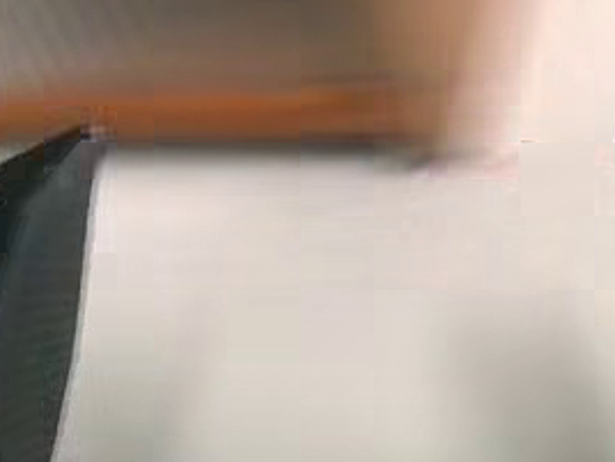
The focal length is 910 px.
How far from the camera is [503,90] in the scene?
0.673 ft

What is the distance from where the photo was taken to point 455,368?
152mm

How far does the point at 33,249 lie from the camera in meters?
0.082

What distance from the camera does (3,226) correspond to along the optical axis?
0.081 metres

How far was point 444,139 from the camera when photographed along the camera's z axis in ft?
0.667
